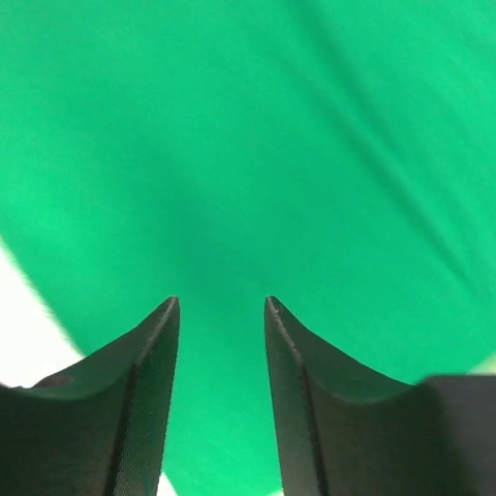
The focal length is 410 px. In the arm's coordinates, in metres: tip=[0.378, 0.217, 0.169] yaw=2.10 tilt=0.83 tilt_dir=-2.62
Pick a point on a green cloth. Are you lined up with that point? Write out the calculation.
Green cloth: at (344, 159)
Spot straight below the gripper: (222, 270)
Gap right in the image ~ 0.091 m
Gap up in the image ~ 0.081 m
Image right, in the arm's axes = (cos(yaw), sin(yaw)) = (cos(2.10), sin(2.10)) = (-0.505, 0.863)
Image up, in the arm's axes = (-sin(yaw), cos(yaw)) = (-0.863, -0.505)
Move = gap right * image right + gap up * image up = 0.091 * (-0.505, 0.863) + 0.081 * (-0.863, -0.505) = (-0.116, 0.038) m
New position = tip + move = (0.378, 0.217) + (-0.116, 0.038) = (0.262, 0.255) m
Distance to move = sqrt((-0.116)**2 + 0.038**2) = 0.122 m
Lined up (within 0.02 m)? 0.122 >= 0.02, so no
